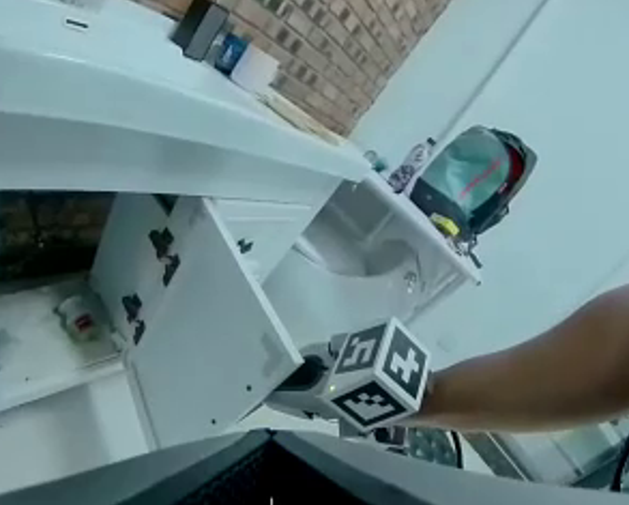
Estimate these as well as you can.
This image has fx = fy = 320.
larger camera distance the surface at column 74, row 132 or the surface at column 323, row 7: The surface at column 323, row 7.
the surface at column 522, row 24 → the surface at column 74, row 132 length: 181 cm.
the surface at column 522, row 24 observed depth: 123 cm.
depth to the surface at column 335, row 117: 145 cm.
